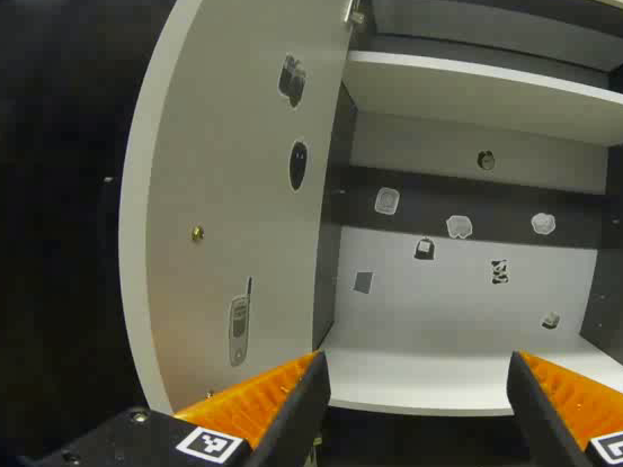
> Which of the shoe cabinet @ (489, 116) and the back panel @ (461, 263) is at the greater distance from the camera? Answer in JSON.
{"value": "back panel"}
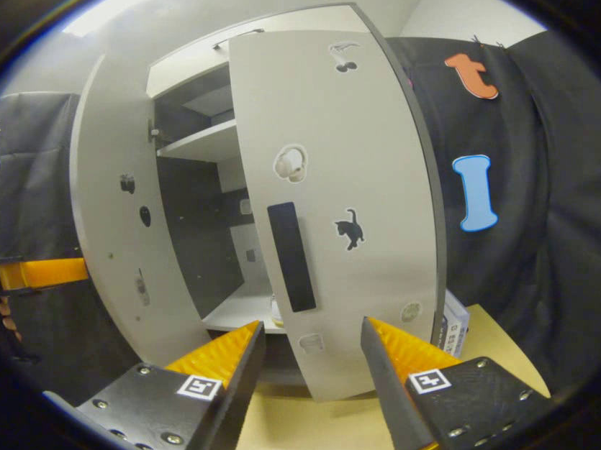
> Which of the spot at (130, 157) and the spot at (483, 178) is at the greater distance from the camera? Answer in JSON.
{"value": "spot at (483, 178)"}
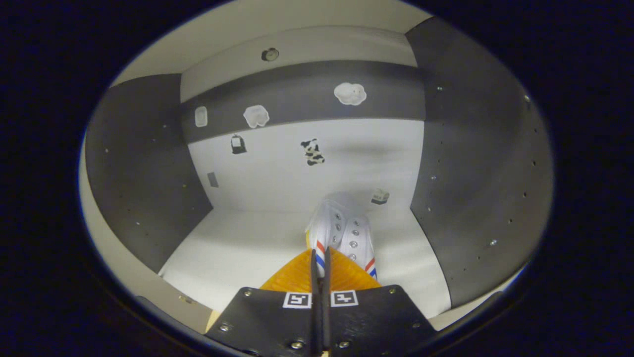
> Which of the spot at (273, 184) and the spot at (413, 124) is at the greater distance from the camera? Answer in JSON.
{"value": "spot at (273, 184)"}
